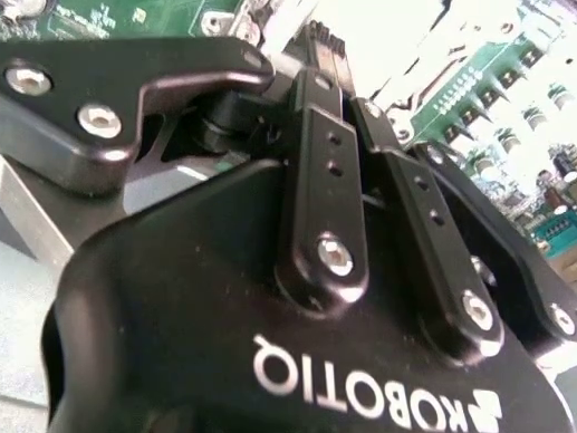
The camera's distance to point (x=30, y=213) comes out to 6.9 centimetres.
The camera's distance to point (x=218, y=88) comes out to 9.9 centimetres.
The camera's distance to point (x=363, y=425) comes out to 5.3 centimetres.
